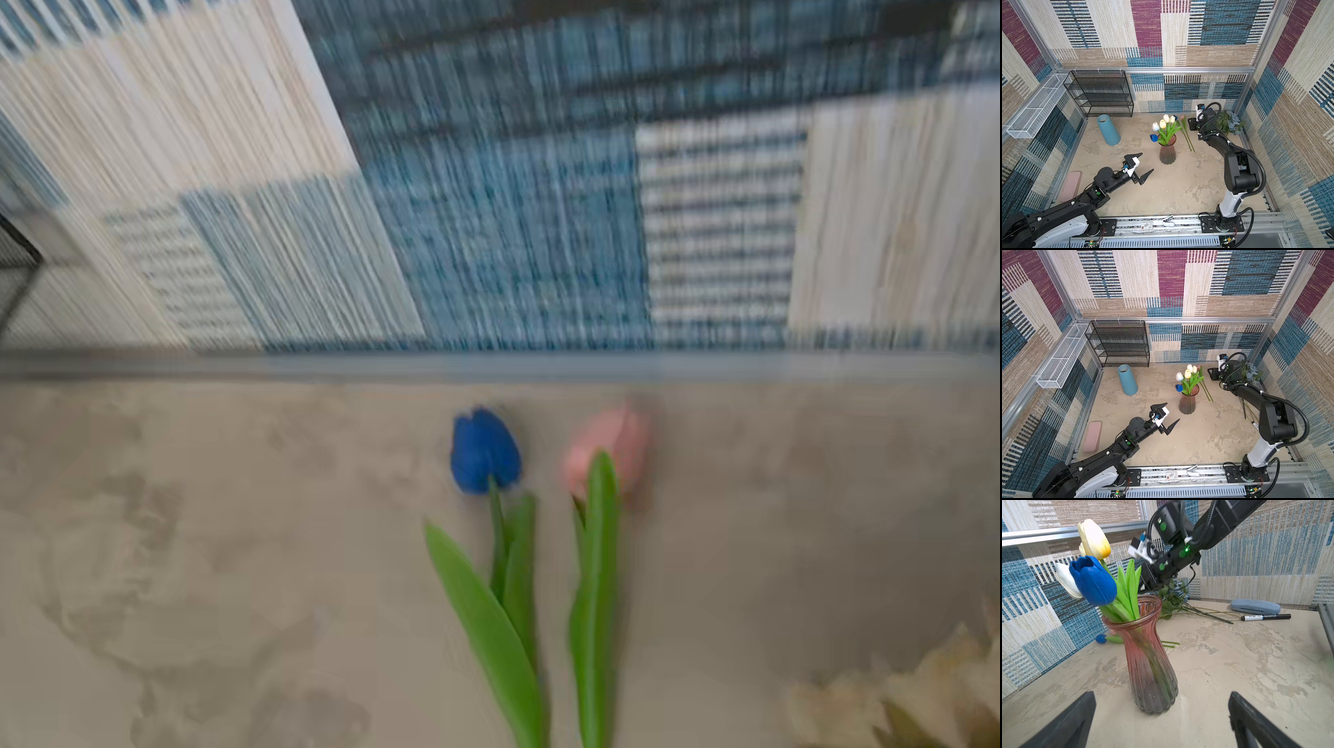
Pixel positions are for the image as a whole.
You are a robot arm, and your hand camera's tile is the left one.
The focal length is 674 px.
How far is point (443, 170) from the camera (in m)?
0.339
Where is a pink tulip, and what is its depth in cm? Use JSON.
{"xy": [613, 439], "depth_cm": 31.0}
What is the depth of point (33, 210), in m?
0.446
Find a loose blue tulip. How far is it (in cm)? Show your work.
Pixel: (484, 451)
Edge pixels: (473, 408), (492, 488)
Span in the image = √((492 - 473)² + (488 - 408)²) = 82 px
Actual span ≈ 3.8 cm
Distance = focal length · actual span / span in the image = 674 · 3.8 / 82 = 31.2 cm
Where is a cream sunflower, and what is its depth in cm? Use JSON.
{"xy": [966, 689], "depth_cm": 17.6}
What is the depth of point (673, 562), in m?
0.292
